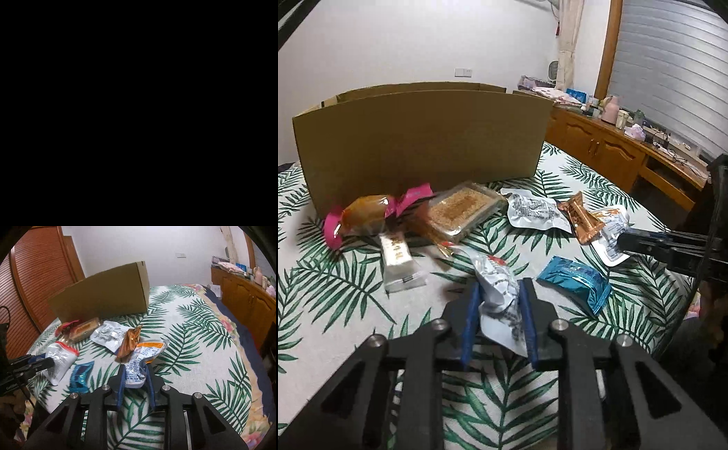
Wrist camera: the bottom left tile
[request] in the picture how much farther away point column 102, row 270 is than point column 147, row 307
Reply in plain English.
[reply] Estimated 1.475 meters.
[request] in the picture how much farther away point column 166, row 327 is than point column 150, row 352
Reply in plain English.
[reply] Estimated 0.065 meters.
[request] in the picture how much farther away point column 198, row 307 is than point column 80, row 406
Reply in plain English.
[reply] Estimated 0.163 meters.
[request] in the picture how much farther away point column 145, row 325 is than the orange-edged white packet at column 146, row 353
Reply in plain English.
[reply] Estimated 0.085 meters.
